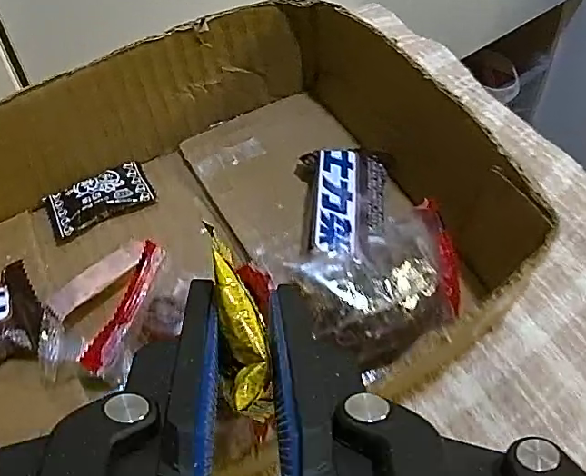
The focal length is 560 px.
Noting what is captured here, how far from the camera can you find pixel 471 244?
0.222 meters

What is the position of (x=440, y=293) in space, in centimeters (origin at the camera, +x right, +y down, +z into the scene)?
(5.0, 2.0, 18.7)

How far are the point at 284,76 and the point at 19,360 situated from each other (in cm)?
18.6

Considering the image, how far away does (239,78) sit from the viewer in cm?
26.6

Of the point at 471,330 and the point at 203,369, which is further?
the point at 471,330

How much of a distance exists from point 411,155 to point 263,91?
8.6cm

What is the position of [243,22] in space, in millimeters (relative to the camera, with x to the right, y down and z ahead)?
(-22, -100, 247)

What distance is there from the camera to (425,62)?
30.5cm

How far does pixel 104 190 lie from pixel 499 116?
204 mm

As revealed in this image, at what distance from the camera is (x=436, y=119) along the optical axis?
0.215 metres

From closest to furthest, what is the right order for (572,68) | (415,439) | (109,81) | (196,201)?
(415,439) → (109,81) → (196,201) → (572,68)

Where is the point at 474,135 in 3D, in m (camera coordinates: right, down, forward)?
(0.068, -0.036, 0.199)

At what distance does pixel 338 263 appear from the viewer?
0.596 ft

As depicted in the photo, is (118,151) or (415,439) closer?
(415,439)

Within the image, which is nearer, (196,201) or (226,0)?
(196,201)

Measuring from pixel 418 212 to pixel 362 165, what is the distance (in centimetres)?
4.0

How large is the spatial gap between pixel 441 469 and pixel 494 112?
9.78 inches

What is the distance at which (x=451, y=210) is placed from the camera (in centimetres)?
22.8

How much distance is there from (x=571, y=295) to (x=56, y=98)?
0.794 feet

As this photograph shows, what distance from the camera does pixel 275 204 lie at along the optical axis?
0.249 m

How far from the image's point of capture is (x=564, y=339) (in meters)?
0.214

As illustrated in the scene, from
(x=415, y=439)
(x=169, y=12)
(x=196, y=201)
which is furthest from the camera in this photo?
(x=169, y=12)

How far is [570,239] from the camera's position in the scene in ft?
0.784
